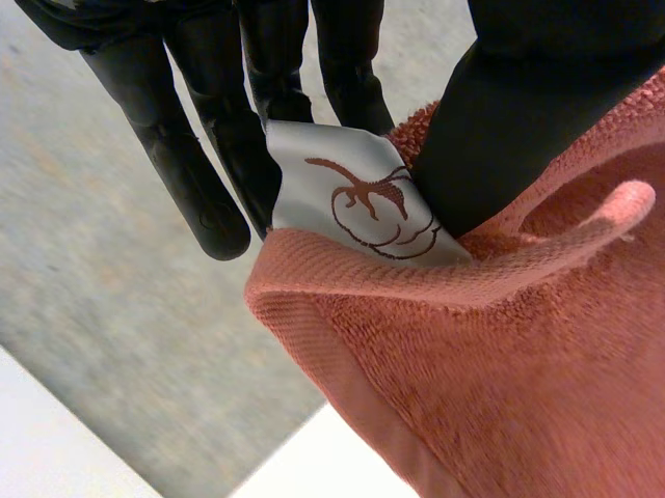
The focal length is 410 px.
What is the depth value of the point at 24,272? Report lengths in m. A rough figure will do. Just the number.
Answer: 0.60
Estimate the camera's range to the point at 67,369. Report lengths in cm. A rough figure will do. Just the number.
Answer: 62
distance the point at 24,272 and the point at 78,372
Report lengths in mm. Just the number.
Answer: 172
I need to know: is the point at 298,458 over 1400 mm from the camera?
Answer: no
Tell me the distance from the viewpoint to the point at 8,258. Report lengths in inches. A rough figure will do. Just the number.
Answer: 23
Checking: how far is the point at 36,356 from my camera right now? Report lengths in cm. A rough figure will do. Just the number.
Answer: 61
